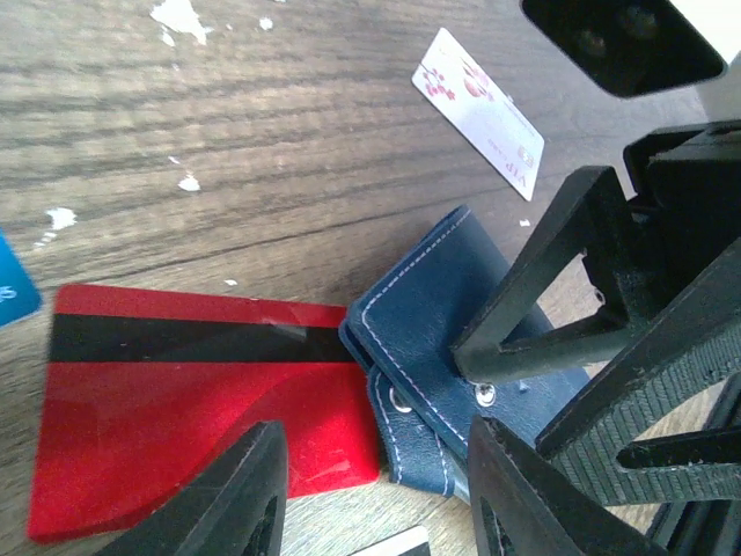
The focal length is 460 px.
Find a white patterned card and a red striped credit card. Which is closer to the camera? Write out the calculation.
White patterned card: pixel (481, 104), depth ≈ 23.1 cm
Red striped credit card: pixel (198, 405), depth ≈ 11.3 cm
Compare the depths: 11.3 < 23.1
Closer: red striped credit card
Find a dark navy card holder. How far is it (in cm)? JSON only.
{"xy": [446, 314], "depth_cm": 15.2}
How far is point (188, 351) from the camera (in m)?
0.12
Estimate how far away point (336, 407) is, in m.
0.14
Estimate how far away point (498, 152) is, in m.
0.23
